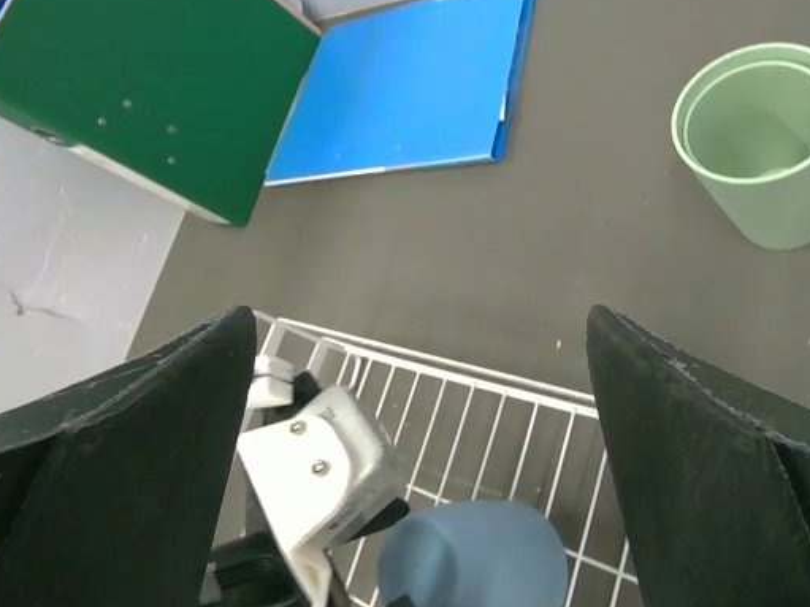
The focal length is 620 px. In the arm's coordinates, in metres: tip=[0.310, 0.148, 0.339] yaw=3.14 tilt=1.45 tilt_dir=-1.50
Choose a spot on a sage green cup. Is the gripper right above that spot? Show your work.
Sage green cup: at (761, 118)
Going straight down, the gripper lands at: (704, 500)
Offset right in the image ≈ 0.097 m
Offset up in the image ≈ 0.205 m
Image right, in the arm's axes = (cos(yaw), sin(yaw)) = (cos(3.14), sin(3.14)) = (-1.000, 0.002)
Image up, in the arm's axes = (-sin(yaw), cos(yaw)) = (-0.002, -1.000)
Move = offset right × image right + offset up × image up = 0.097 × (-1.000, 0.002) + 0.205 × (-0.002, -1.000) = (-0.097, -0.205) m
Goal = tip + move = (0.310, 0.148) + (-0.097, -0.205) = (0.213, -0.057) m
Distance to move = √((-0.097)² + (-0.205)²) = 0.227 m
Lined up (within 0.02 m)? 0.227 ≥ 0.02, so no
